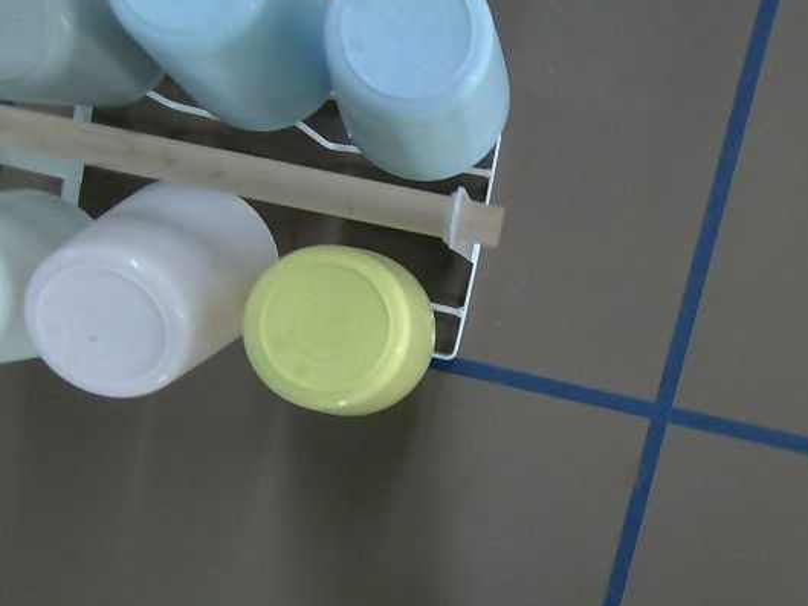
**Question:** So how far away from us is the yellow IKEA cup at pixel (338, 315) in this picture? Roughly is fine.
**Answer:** 23 centimeters.

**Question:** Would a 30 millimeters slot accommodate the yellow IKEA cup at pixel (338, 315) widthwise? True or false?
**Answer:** False.

